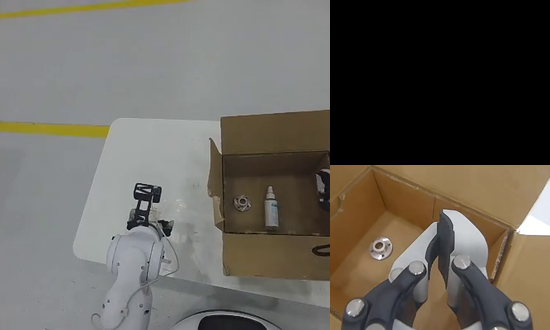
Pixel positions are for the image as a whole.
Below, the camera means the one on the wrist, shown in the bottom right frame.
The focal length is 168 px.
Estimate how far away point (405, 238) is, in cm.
43.1
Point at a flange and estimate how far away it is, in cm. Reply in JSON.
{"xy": [381, 248], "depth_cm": 39.0}
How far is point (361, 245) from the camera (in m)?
0.415
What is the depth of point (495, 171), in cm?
25.6
